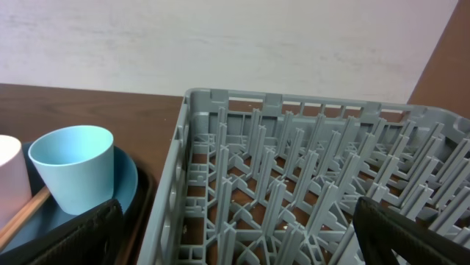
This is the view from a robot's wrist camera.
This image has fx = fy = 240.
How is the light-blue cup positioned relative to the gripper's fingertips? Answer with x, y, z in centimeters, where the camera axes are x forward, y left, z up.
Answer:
(18.3, 19.0, 0.7)
